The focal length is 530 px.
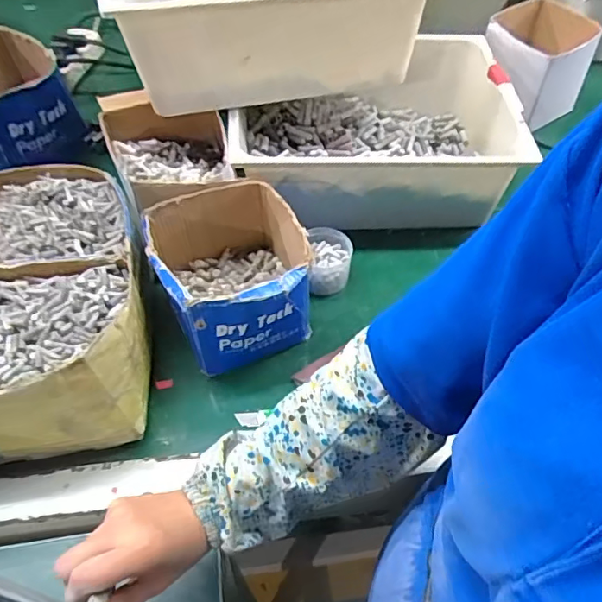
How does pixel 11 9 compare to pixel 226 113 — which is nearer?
pixel 226 113

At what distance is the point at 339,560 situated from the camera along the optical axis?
1.047 m

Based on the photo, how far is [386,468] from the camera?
1.245ft

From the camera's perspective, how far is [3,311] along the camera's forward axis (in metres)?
0.490

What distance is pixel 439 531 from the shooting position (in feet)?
0.967

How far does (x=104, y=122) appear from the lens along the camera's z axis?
660 millimetres

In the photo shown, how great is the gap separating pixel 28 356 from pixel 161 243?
0.188 m

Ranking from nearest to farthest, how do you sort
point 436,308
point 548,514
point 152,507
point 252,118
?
point 548,514
point 436,308
point 152,507
point 252,118

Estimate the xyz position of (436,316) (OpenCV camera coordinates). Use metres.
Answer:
(0.079, 0.010, 0.297)

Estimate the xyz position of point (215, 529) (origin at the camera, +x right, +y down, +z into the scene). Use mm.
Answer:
(-62, 167, 370)

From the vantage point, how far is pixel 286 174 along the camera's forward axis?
62.6 cm

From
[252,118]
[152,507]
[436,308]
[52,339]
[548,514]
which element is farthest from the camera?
[252,118]

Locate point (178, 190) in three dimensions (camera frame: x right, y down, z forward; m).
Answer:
(-0.122, -0.108, 0.584)

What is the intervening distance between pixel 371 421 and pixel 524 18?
782 mm

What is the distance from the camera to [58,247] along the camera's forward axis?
522mm

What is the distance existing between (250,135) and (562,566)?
0.645 m

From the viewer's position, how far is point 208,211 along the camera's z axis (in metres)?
0.585

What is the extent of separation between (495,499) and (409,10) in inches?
22.75

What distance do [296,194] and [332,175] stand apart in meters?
0.057

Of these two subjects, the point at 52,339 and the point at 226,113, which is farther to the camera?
the point at 226,113

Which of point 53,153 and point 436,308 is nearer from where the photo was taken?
point 436,308

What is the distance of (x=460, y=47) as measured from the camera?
786mm

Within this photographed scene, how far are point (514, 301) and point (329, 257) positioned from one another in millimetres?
393
